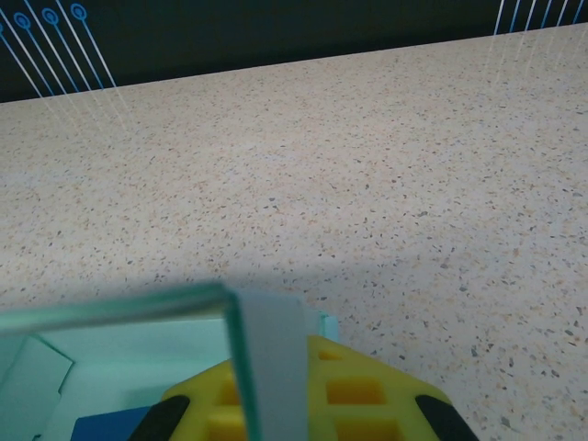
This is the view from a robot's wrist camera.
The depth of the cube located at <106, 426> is 6 inches.
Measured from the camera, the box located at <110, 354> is 7 inches away.
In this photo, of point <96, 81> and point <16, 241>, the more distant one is point <96, 81>.
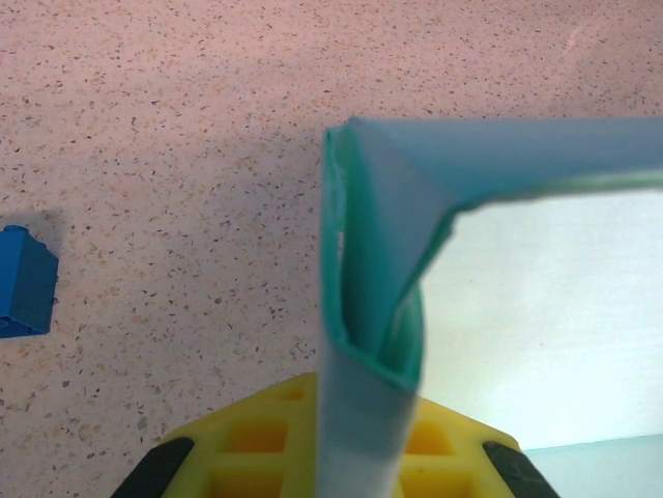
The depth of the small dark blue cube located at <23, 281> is 7 inches.
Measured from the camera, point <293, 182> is 9 inches away.
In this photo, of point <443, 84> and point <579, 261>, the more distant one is point <443, 84>.
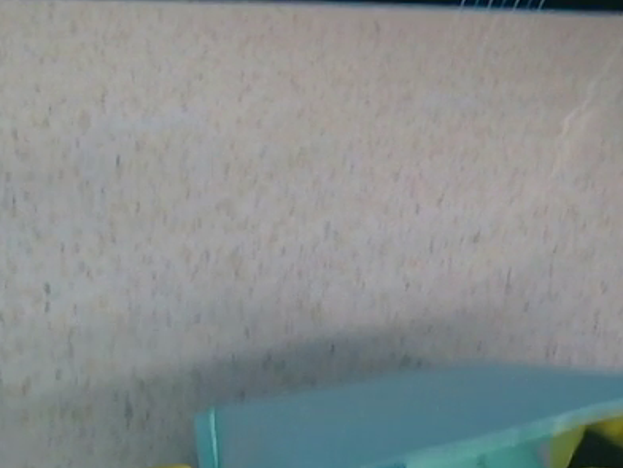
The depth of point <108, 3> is 20 inches.
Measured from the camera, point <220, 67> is 19 inches away.
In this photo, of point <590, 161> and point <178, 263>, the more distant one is point <590, 161>.
